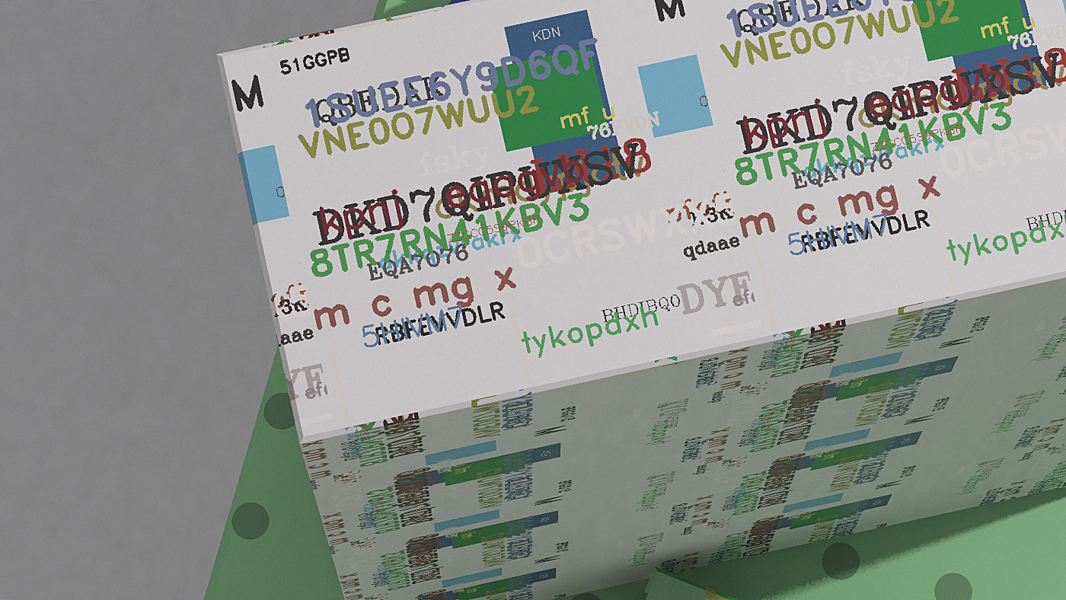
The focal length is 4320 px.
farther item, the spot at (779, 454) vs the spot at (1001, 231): the spot at (779, 454)
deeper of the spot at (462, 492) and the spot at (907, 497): the spot at (907, 497)
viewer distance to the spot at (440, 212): 65.3 cm
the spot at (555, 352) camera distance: 64.8 cm
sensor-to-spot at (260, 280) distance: 181.0 cm
